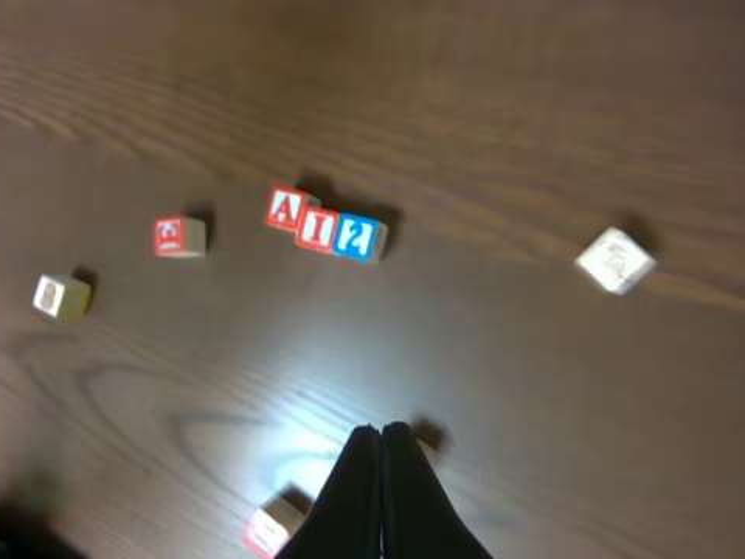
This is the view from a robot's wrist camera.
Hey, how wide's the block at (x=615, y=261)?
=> 35 millimetres.
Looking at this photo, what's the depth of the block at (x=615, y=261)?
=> 318 millimetres.
